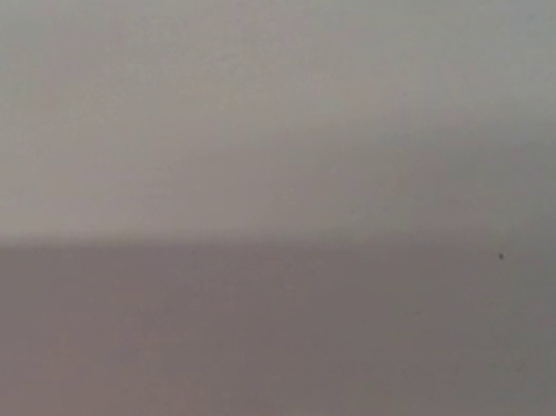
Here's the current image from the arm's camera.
Operator: closer one? the spot at pixel [465, 148] / the spot at pixel [105, 206]
Robot: spot at pixel [465, 148]
Operator: Which object has the greater depth, the spot at pixel [190, 67] or the spot at pixel [402, 163]?
Robot: spot at pixel [190, 67]
Operator: From where this photo was taken, how far away is the spot at pixel [171, 148] in cm?
Robot: 22.0
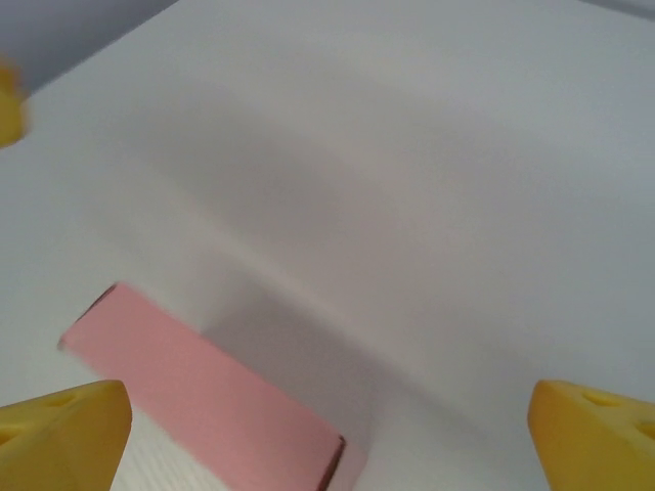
Operator: closer one? the spot at pixel [453, 205] / the spot at pixel [85, 342]
Robot: spot at pixel [85, 342]
Operator: Which object has the greater depth, the spot at pixel [521, 92] or the spot at pixel [245, 56]?
Robot: spot at pixel [245, 56]
Operator: From where this photo was taken, how far away is the spot at pixel [340, 383] in cm?
Robot: 26.8
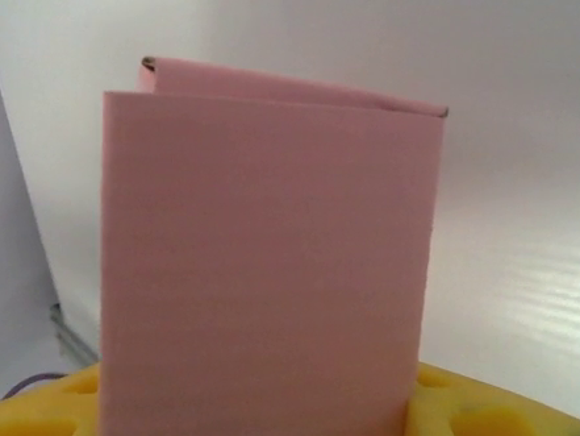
Operator: closer one? the spot at pixel [358, 428] / the spot at pixel [25, 140]
Robot: spot at pixel [358, 428]
Operator: Which object has the greater depth, the spot at pixel [221, 414] or the spot at pixel [303, 45]?
Robot: spot at pixel [303, 45]
Operator: From where this photo was taken, how far away is the spot at pixel [92, 385] in cm?
Robot: 7.8
